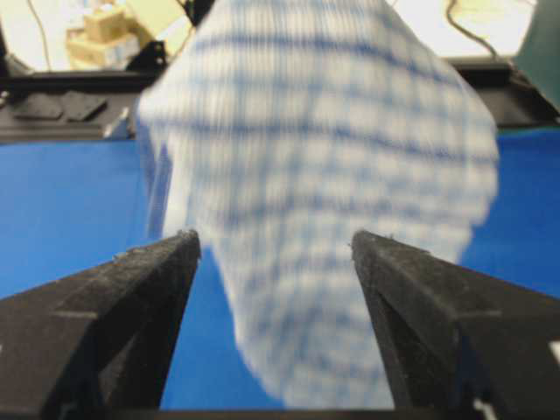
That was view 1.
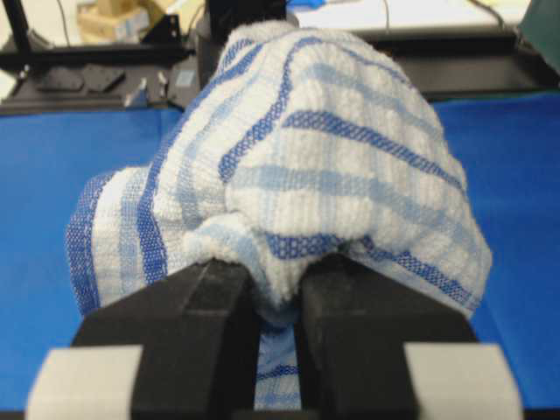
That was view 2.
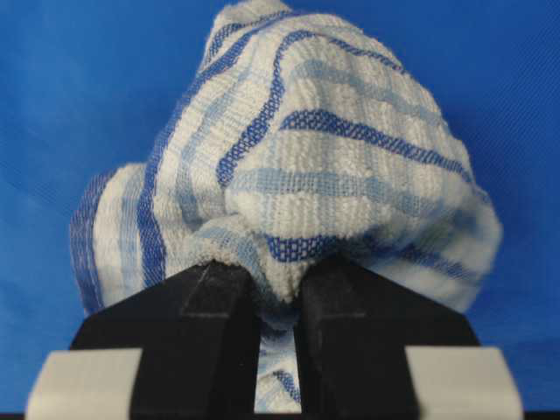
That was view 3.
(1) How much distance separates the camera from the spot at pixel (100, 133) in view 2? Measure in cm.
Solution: The depth of the spot at pixel (100, 133) in view 2 is 65.5 centimeters.
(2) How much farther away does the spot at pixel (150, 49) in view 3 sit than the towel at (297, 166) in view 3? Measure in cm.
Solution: With the towel at (297, 166) in view 3 set to zero depth, the spot at pixel (150, 49) in view 3 sits at 11.1 centimeters.
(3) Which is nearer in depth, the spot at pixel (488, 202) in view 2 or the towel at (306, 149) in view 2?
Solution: Of the spot at pixel (488, 202) in view 2 and the towel at (306, 149) in view 2, the camera is closer to the towel at (306, 149) in view 2.
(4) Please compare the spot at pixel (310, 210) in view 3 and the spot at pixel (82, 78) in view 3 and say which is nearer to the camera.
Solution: Between the spot at pixel (310, 210) in view 3 and the spot at pixel (82, 78) in view 3, the lens is nearest to the spot at pixel (310, 210) in view 3.
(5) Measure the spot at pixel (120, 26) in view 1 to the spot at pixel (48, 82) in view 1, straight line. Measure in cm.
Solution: The actual distance between the spot at pixel (120, 26) in view 1 and the spot at pixel (48, 82) in view 1 is close to 198.8 centimeters.
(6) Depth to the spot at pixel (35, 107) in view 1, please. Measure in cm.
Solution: The depth at the spot at pixel (35, 107) in view 1 is 73.5 centimeters.
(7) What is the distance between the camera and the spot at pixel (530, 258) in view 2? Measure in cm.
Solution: Looking through the camera, the spot at pixel (530, 258) in view 2 is about 50.0 centimeters away.
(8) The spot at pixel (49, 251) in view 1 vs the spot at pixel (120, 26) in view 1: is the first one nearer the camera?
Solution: yes
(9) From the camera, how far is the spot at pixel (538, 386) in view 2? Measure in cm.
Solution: The spot at pixel (538, 386) in view 2 lies at roughly 40.6 centimeters from the camera.
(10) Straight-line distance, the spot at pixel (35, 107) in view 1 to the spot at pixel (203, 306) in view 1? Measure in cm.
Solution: The real-world distance between the spot at pixel (35, 107) in view 1 and the spot at pixel (203, 306) in view 1 is approximately 43.0 centimeters.
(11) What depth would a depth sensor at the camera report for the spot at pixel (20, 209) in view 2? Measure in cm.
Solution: The distance from the camera to the spot at pixel (20, 209) in view 2 is 55.5 centimeters.
